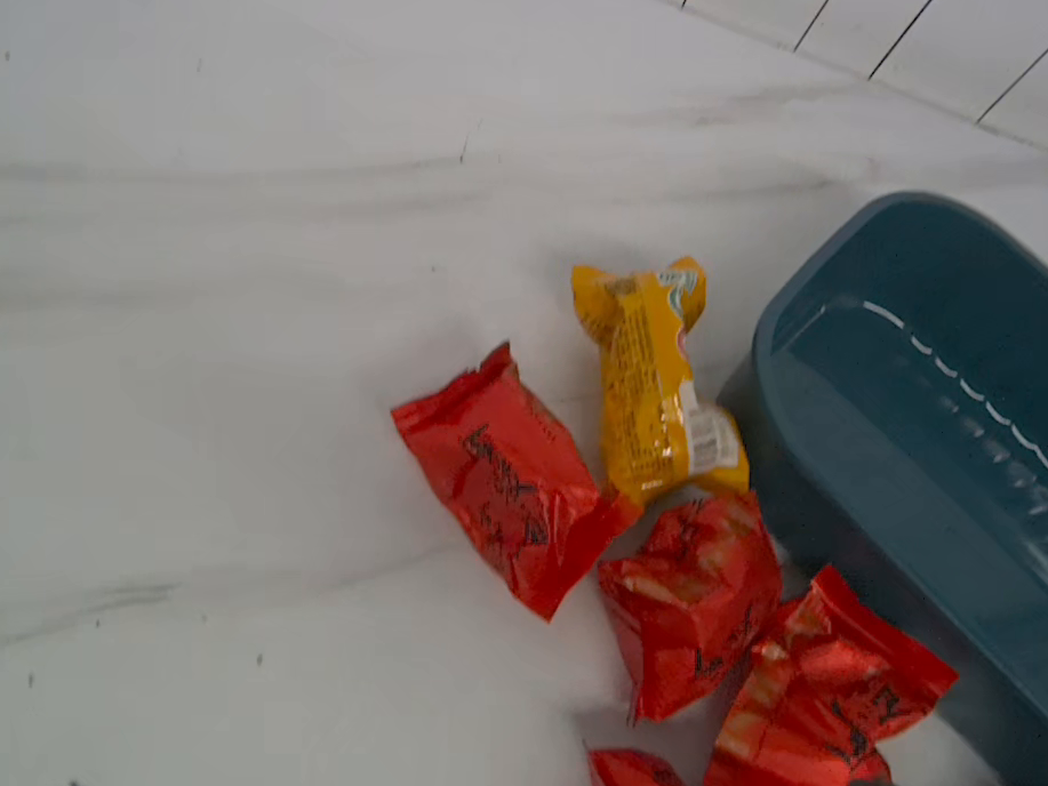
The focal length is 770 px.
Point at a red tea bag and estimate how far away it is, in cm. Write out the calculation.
Pixel: (697, 594)
Endpoints: (613, 627), (781, 584)
Size in pixels = √((781 - 613)² + (627 - 584)²) = 173 px
Actual size ≈ 6.1 cm
Depth = focal length · actual size / size in pixels = 770 · 6.1 / 173 = 27.2 cm
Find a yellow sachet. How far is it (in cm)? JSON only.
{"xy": [666, 432], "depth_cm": 28.4}
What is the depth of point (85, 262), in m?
0.31
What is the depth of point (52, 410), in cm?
28.3
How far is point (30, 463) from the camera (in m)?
0.27
